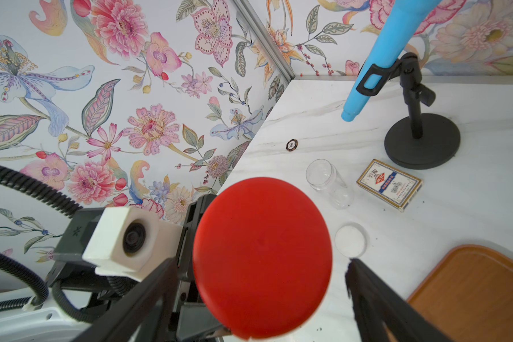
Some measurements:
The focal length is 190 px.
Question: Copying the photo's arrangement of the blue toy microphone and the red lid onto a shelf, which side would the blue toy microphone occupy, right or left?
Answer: Right

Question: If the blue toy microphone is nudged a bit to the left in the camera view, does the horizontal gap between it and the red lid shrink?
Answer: Yes

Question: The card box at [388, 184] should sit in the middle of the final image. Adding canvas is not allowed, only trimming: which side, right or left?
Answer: Left

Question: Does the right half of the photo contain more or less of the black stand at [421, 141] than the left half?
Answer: More

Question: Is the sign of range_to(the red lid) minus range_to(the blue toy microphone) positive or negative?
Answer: Negative

